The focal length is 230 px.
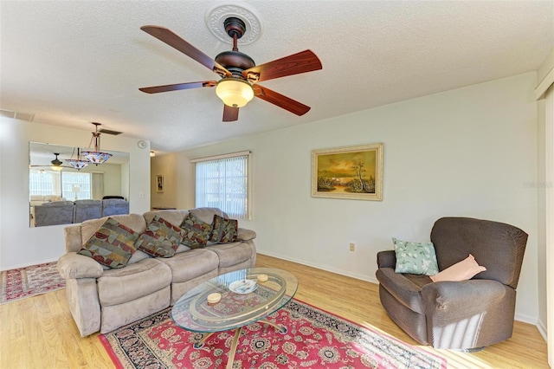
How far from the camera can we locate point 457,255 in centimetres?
225

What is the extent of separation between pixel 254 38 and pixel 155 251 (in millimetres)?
2510

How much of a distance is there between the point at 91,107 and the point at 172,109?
1087 mm

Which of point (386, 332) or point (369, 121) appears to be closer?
point (386, 332)

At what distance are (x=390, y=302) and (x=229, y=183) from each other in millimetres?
3875

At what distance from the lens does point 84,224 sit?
250cm

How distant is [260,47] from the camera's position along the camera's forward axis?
1.78 m

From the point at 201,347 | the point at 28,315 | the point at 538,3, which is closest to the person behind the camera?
the point at 538,3

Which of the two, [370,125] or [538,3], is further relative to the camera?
[370,125]

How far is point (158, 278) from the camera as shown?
2330 mm

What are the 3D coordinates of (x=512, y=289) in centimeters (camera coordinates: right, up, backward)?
(193, -86, -188)

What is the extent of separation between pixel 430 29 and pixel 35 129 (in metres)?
5.65

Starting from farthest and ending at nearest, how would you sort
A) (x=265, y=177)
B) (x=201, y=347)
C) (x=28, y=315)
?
1. (x=265, y=177)
2. (x=28, y=315)
3. (x=201, y=347)

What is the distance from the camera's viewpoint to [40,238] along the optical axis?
3877mm

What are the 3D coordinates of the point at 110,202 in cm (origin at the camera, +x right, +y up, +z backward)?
(-335, -36, -461)

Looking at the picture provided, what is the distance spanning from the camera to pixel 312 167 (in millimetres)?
3861

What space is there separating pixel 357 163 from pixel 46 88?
3907 mm

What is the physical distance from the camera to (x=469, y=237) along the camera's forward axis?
219 centimetres

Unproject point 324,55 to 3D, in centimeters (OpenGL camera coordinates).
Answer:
(39, 107, -192)

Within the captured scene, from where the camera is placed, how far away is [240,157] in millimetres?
4949

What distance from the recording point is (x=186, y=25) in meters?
1.55

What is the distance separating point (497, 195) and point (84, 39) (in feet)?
13.0

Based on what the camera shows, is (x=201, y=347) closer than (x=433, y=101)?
Yes
